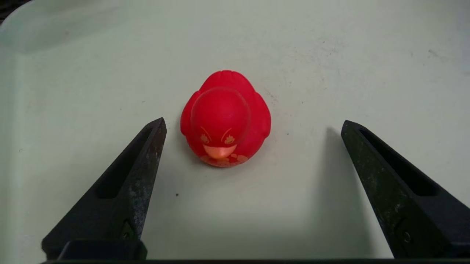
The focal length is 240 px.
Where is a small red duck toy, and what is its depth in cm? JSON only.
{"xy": [226, 116], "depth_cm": 9.5}
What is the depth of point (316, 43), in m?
0.164
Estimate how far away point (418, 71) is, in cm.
14.9
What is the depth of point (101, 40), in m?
0.177
